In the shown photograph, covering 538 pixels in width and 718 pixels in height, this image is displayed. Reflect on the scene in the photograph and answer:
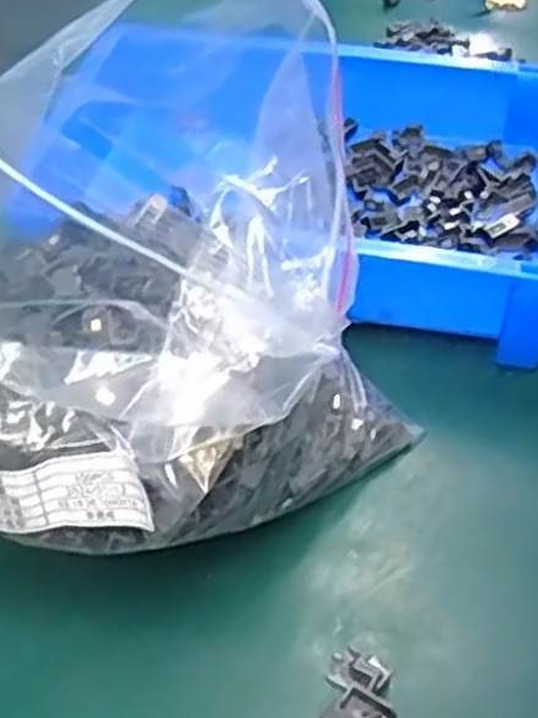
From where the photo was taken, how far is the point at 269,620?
0.380 meters

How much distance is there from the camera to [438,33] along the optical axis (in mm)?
721

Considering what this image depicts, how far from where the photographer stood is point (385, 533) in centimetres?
41.4

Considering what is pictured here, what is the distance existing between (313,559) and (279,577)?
18mm

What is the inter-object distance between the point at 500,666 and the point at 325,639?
0.248ft

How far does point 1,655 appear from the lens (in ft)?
1.224

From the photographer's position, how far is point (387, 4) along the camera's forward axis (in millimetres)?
784

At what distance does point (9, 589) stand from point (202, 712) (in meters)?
0.098

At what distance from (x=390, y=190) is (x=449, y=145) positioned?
0.258ft

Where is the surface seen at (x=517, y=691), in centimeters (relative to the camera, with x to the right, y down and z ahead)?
(10.4, 13.8, 36.3)

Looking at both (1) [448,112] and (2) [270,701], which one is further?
(1) [448,112]

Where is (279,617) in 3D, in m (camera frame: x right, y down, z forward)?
(0.005, 0.110, 0.381)

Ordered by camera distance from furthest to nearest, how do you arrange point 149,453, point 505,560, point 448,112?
1. point 448,112
2. point 505,560
3. point 149,453

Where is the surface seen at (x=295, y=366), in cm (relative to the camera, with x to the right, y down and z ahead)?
(1.1, 0.3, 34.4)

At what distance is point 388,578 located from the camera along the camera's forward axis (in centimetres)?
40.0

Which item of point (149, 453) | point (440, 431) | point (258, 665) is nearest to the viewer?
point (149, 453)

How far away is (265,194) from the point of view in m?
0.371

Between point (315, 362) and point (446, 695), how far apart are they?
0.481 feet

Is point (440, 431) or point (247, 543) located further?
point (440, 431)

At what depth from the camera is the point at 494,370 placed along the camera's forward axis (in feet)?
1.587

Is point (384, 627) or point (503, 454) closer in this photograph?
point (384, 627)

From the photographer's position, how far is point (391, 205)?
549mm

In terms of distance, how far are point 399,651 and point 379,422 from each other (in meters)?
0.109
